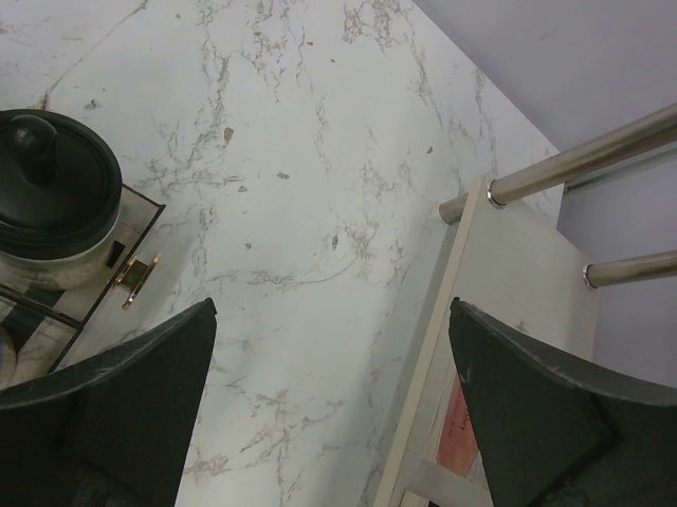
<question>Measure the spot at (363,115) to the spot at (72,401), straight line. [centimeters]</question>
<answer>39.9</answer>
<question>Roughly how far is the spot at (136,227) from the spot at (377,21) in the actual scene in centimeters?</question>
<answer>35.6</answer>
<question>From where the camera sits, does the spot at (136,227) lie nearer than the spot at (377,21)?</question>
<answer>Yes</answer>
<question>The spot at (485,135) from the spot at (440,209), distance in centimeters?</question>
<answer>14.7</answer>
